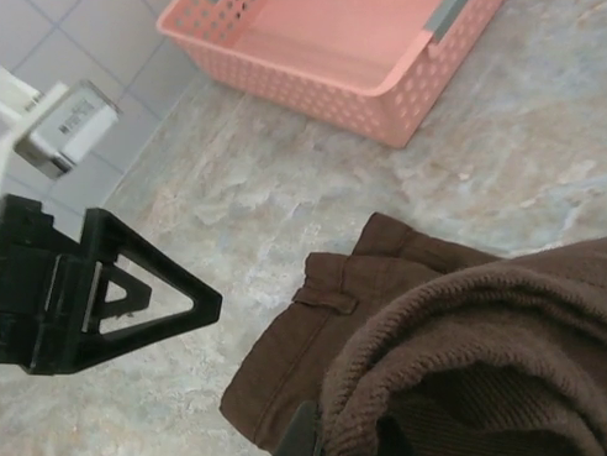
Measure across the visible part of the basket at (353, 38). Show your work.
True span ≈ 27.8 cm
Opposite edges: (184, 49), (469, 49)
Span in the image = 469 − 184 = 285 px
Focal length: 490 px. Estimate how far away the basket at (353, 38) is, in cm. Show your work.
Distance = focal length × true span ÷ span in the image = 490 × 27.8 ÷ 285 = 47.8 cm
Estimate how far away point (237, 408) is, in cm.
32.7
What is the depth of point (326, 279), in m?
0.355
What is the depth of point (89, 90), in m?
0.226
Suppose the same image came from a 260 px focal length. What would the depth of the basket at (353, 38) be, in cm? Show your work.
Distance = focal length × true span ÷ span in the image = 260 × 27.8 ÷ 285 = 25.4 cm
